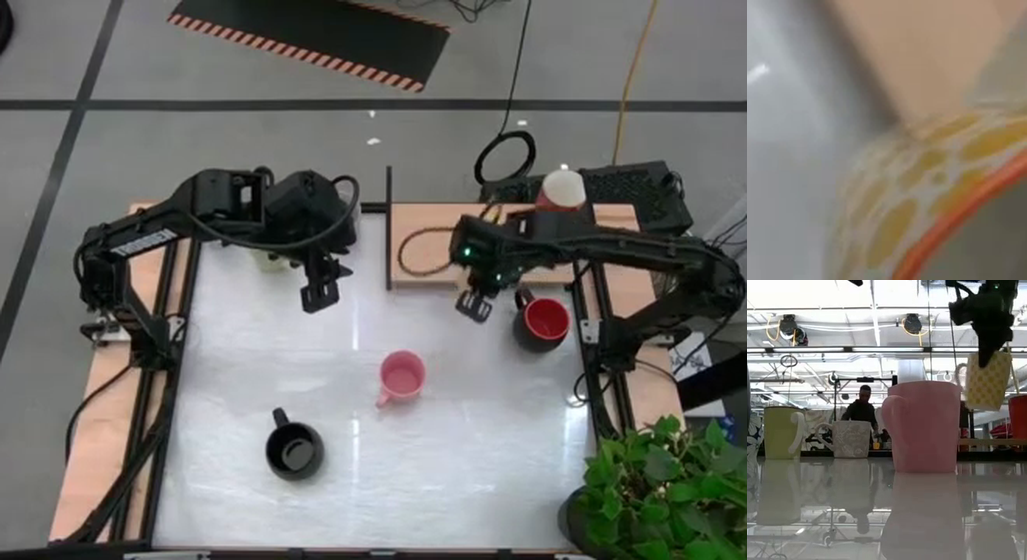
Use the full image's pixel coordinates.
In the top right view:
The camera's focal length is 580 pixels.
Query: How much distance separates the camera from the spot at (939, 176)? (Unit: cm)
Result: 9.2cm
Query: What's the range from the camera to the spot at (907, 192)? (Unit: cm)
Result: 9.6cm
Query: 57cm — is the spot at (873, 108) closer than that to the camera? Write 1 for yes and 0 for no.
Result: 1
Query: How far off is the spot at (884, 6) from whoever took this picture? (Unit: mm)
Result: 244mm
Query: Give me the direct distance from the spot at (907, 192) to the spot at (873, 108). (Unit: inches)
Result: 7.7in
